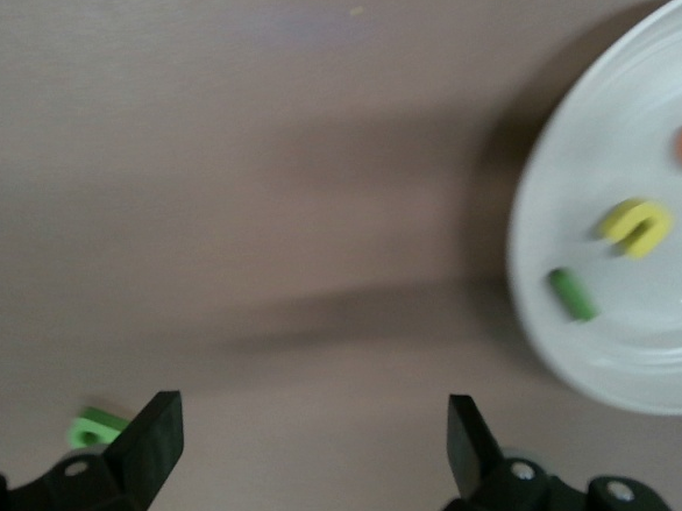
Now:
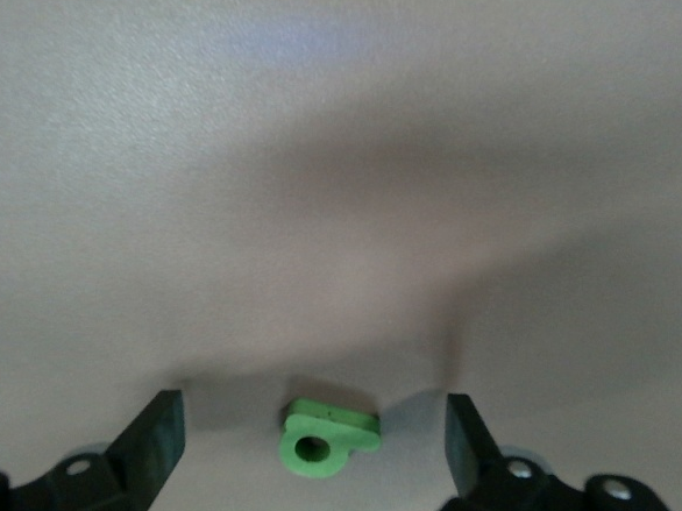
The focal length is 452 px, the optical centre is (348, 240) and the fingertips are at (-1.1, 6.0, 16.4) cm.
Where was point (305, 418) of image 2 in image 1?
[87, 421]
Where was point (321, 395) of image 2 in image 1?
[103, 407]
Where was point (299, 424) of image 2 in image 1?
[83, 423]
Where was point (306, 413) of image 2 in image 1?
[88, 418]
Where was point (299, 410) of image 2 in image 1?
[84, 415]
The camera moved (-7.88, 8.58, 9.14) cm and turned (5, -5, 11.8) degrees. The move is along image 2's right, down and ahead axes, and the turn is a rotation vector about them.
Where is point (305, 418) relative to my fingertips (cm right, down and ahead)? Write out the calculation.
Same point in image 1: (87, 421)
Lens distortion: small
Corrected for the turn = (87, 421) rotated by (-5, 5, -11.8) degrees = (173, 506)
Parallax in x = 173 - 305 = -132 px
Pixels from centre = 173 - 348 = -175 px
Depth = (focal length * move right - pixels from centre * move ahead) / parallax = (452 * (-7.88) - (-175) * 9.14) / (-132) = (-3561.76 - (-1599.5)) / (-132) = -1962.26 / (-132) = 14.9 cm
Right of the camera = (x - centre x) * depth / focal length = (305 - 348) * 14.9 / 452 = -1.4 cm
Down from the camera = (y - centre y) * depth / focal length = (418 - 240) * 14.9 / 452 = 5.9 cm
Offset = (right, down, depth) - fingertips = (-1.4, 5.9, 14.9) - (-1.1, 6.0, 16.4) = (-0.3, -0.1, -1.5) cm
Between the fingers? yes
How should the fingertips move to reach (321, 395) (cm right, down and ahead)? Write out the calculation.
Same point in image 1: (103, 407)
Lens distortion: small
Corrected for the turn = (103, 407) rotated by (-5, 5, -11.8) degrees = (186, 489)
Parallax in x = 186 - 321 = -135 px
Pixels from centre = 186 - 348 = -162 px
Depth = (focal length * move right - pixels from centre * move ahead) / parallax = (452 * (-7.88) - (-162) * 9.14) / (-135) = (-3561.76 - (-1480.68)) / (-135) = -2081.08 / (-135) = 15.4 cm
Right of the camera = (x - centre x) * depth / focal length = (321 - 348) * 15.4 / 452 = -0.9 cm
Down from the camera = (y - centre y) * depth / focal length = (395 - 240) * 15.4 / 452 = 5.3 cm
Offset = (right, down, depth) - fingertips = (-0.9, 5.3, 15.4) - (-1.1, 6.0, 16.4) = (0.2, -0.7, -1.0) cm
Between the fingers? yes
